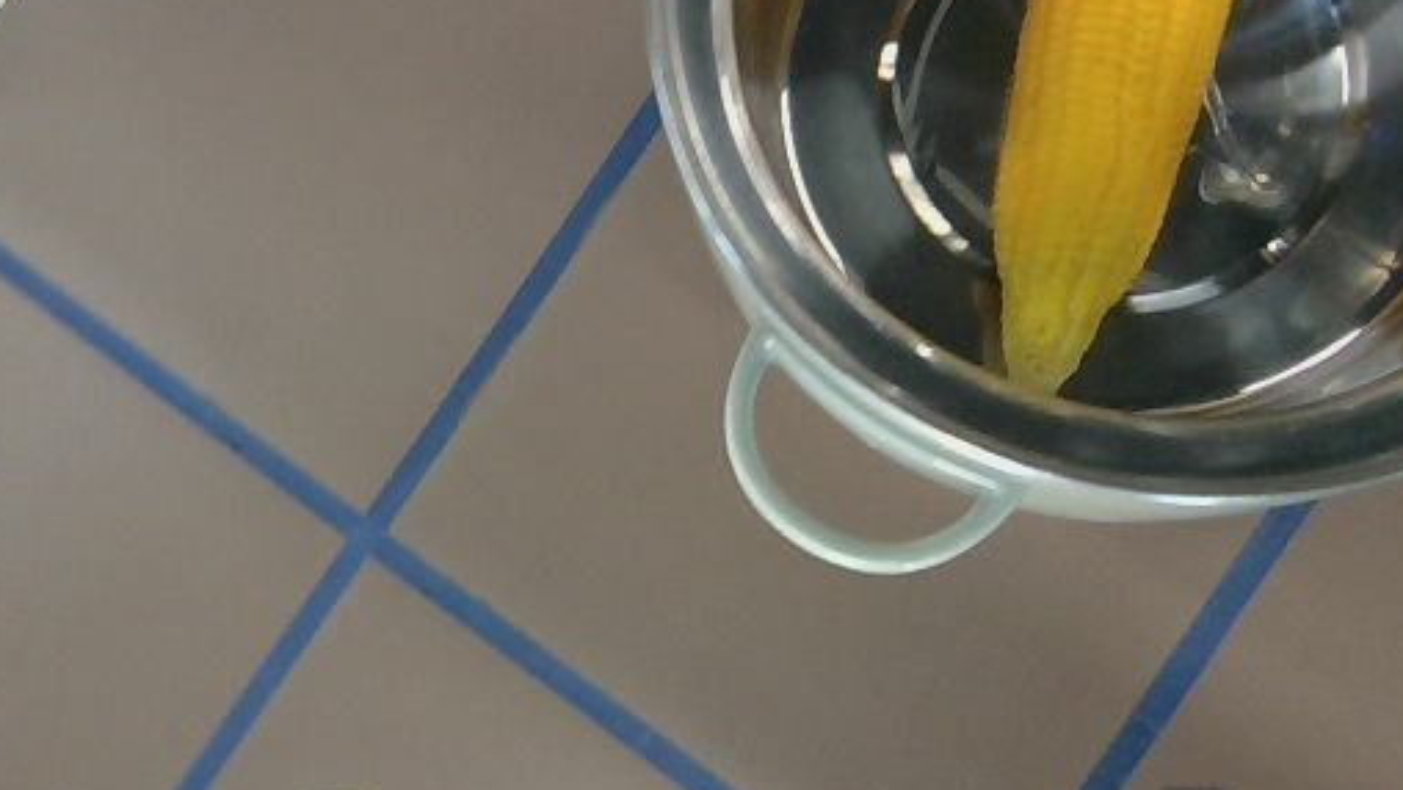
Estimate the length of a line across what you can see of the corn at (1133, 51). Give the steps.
True size ≈ 4.8 cm
Opposite edges: (1023, 26), (1212, 69)
Size in pixels = √((1212 − 1023)² + (69 − 26)²) = 194 px
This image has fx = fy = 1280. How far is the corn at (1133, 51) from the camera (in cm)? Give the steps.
Depth = focal length × true size / size in pixels = 1280 × 4.8 / 194 = 31.7 cm
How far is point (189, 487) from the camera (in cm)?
44.9
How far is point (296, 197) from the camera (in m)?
0.45
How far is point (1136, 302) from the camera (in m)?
0.37
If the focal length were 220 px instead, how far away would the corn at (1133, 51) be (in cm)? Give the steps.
Depth = focal length × true size / size in pixels = 220 × 4.8 / 194 = 5.4 cm
